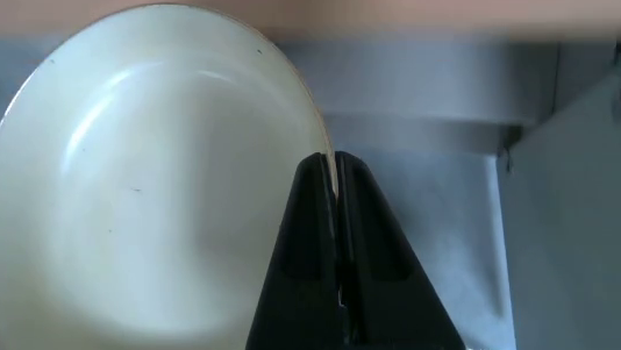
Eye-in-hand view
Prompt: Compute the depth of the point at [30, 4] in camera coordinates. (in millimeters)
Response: 302 mm

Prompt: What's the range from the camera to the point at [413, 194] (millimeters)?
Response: 957 mm

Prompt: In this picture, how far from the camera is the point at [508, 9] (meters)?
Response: 0.202 m

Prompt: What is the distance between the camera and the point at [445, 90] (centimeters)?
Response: 55.3 cm

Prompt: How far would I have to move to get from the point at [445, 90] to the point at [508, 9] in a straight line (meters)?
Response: 0.365 m

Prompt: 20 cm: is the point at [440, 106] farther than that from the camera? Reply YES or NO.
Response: YES

